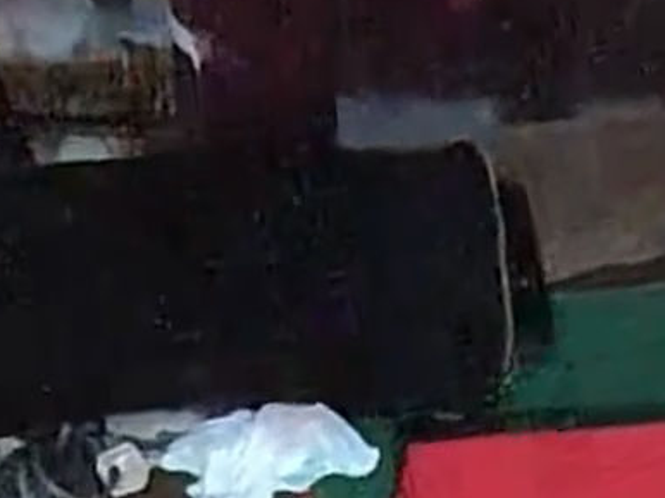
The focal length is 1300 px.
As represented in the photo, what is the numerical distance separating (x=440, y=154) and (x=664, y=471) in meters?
0.182

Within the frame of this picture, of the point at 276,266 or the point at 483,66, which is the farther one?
the point at 276,266

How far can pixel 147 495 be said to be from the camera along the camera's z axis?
44.4 cm

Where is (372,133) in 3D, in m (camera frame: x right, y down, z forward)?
(0.016, -0.046, 0.523)

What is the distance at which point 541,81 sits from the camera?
493 millimetres

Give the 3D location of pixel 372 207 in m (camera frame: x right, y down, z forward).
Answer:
(0.017, -0.018, 0.555)

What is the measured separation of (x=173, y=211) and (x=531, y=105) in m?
0.177

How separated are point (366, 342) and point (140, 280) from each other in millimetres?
108

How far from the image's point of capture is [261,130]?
0.547m

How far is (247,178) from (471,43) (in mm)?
124

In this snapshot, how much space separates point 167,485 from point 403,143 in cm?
16.9

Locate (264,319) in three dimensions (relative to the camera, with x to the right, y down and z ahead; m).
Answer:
(-0.031, 0.032, 0.600)

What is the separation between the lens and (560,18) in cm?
47.2

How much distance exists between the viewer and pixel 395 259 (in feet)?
1.879

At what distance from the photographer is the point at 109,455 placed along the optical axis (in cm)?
44.5

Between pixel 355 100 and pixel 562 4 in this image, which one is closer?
pixel 562 4

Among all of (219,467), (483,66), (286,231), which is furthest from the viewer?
(286,231)

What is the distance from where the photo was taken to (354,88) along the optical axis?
51.6 cm

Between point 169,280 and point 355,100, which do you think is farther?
point 169,280

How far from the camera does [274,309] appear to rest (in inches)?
23.50

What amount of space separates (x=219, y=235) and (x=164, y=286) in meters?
0.041

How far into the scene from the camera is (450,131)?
51.7 centimetres

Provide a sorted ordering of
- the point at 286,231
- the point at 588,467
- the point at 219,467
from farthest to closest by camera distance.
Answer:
the point at 286,231
the point at 219,467
the point at 588,467
